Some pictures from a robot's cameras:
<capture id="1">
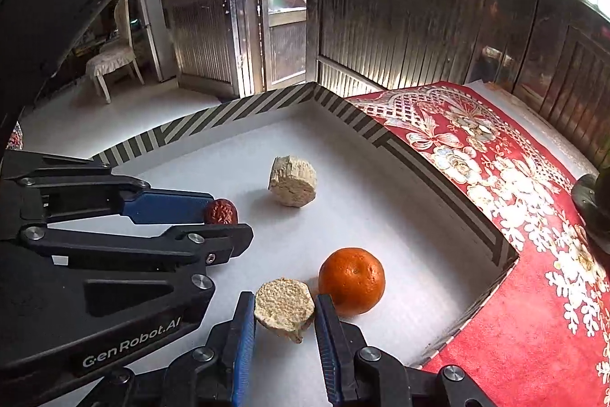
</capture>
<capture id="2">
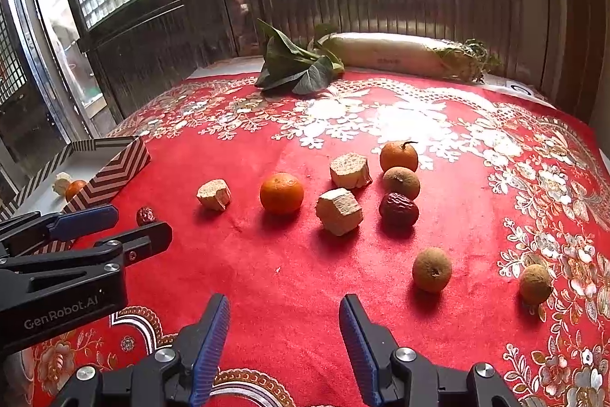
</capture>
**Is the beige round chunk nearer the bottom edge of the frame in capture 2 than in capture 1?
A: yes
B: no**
B

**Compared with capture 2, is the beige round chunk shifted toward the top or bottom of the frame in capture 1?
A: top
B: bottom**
B

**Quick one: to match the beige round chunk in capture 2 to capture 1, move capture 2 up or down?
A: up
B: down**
B

